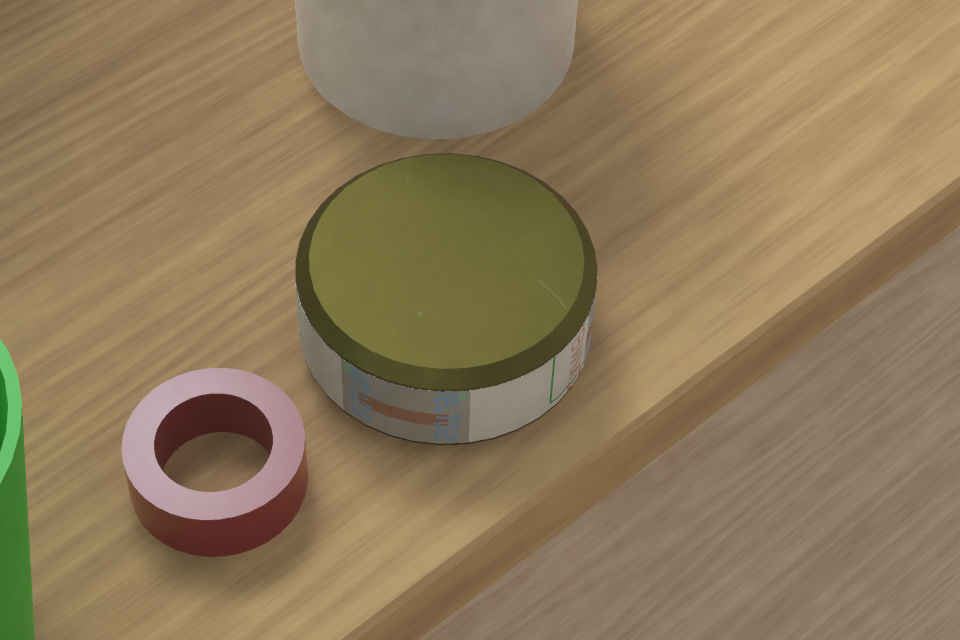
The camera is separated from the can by 21.9 in.
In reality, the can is 3.2 in wide.
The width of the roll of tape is 1.9 in.
